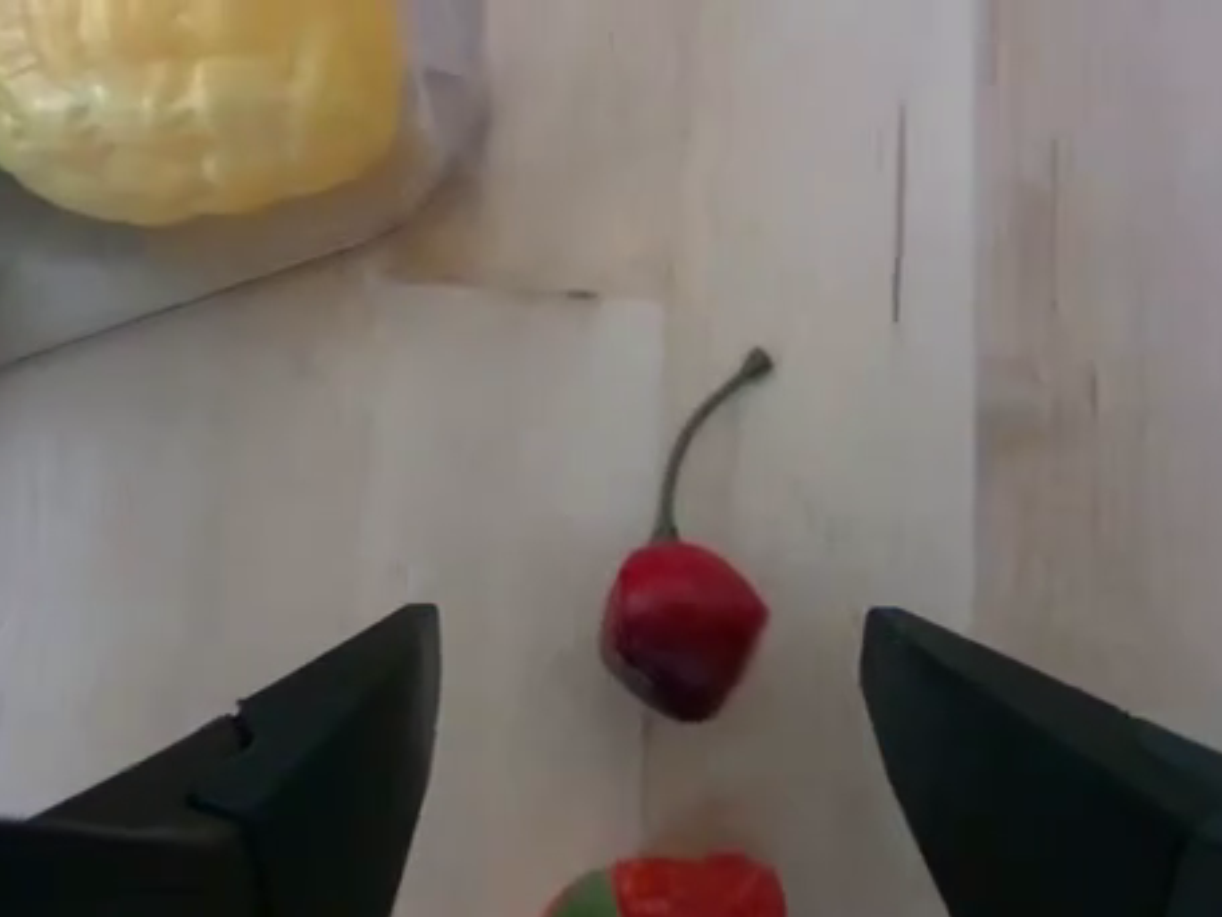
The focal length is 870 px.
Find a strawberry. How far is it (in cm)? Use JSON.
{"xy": [660, 910], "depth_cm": 10.2}
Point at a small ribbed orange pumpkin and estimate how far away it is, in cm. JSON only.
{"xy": [172, 111], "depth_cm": 9.4}
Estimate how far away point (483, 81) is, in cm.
13.6
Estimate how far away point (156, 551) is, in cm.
12.5
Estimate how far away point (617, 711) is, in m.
0.12
